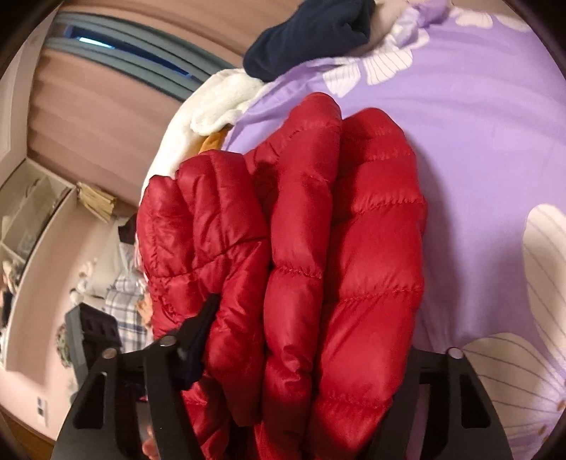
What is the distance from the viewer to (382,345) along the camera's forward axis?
61 millimetres

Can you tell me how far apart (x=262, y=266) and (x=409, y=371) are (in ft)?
0.253

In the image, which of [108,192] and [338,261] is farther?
[108,192]

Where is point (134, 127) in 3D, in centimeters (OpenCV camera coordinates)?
(-95.9, -75.3, 103.9)

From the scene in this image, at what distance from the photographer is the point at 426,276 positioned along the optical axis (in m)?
0.104

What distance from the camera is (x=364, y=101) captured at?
0.217 metres

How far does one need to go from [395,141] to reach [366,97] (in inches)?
6.95

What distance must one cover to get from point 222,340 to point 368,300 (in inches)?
2.42

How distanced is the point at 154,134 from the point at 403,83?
1.456 meters

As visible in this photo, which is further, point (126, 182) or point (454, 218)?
point (126, 182)

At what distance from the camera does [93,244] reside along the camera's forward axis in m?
1.295

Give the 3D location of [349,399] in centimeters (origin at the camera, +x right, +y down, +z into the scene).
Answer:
(2.5, 5.7, 6.3)

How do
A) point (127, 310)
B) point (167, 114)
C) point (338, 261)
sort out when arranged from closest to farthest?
point (338, 261) < point (127, 310) < point (167, 114)

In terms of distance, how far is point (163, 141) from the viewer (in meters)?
0.536

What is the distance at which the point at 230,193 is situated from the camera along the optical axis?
10.5 centimetres

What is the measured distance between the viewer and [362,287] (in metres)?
0.080

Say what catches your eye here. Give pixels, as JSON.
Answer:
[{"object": "bed", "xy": [477, 124]}, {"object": "navy garment", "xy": [311, 35]}]

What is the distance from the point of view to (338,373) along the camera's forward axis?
0.070 meters
